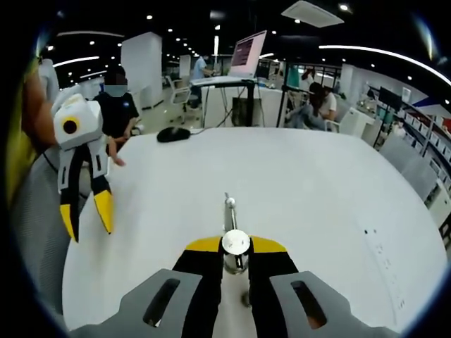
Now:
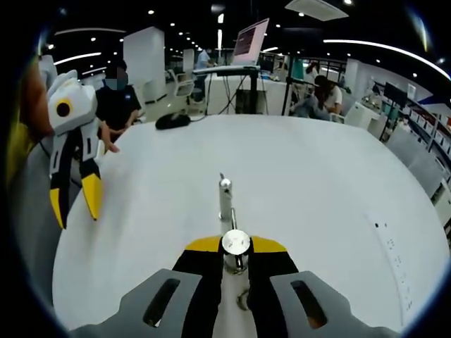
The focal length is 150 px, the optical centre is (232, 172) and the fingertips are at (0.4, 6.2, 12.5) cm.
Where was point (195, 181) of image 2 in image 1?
[199, 194]
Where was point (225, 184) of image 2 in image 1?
[229, 203]
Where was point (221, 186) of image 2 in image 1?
[226, 203]
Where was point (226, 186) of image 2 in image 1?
[231, 204]
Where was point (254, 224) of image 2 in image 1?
[255, 228]
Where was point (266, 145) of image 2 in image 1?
[263, 159]
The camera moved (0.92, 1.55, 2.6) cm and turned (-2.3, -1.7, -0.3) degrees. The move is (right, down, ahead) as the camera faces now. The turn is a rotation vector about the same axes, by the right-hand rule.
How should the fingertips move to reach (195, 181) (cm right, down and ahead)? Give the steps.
Same point in image 1: (199, 194)
Lens distortion: small
Corrected for the turn = (199, 194) rotated by (2.3, 1.7, 0.3) degrees = (204, 188)
Parallax in x = 204 − 195 = 9 px, too small to triangulate
Depth ≈ 24.2 cm
Right of the camera = (x − centre x) × depth ÷ focal length = (195 − 232) × 24.2 ÷ 150 = -6.0 cm
Down from the camera = (y − centre y) × depth ÷ focal length = (181 − 172) × 24.2 ÷ 150 = 1.5 cm
From the fingertips = (right, down, depth) − fingertips = (-6.0, 1.5, 24.2) − (0.4, 6.2, 12.5) = (-6.4, -4.7, 11.7) cm
Between the fingers? no
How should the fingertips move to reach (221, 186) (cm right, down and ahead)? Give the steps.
Same point in image 1: (226, 203)
Lens distortion: small
Corrected for the turn = (226, 203) rotated by (2.3, 1.7, 0.3) degrees = (230, 197)
Parallax in y = 197 − 186 = 11 px
Pixels from centre = 197 − 172 = 25 px
Depth = (focal length × move down − pixels from centre × move ahead) ÷ parallax = (150 × 1.55 − 25 × 2.6) ÷ 11 = (232.5 − 65) ÷ 11 = 167.5 ÷ 11 = 15.2 cm
Right of the camera = (x − centre x) × depth ÷ focal length = (221 − 232) × 15.2 ÷ 150 = -1.1 cm
Down from the camera = (y − centre y) × depth ÷ focal length = (186 − 172) × 15.2 ÷ 150 = 1.4 cm
From the fingertips = (right, down, depth) − fingertips = (-1.1, 1.4, 15.2) − (0.4, 6.2, 12.5) = (-1.5, -4.8, 2.7) cm
Between the fingers? no
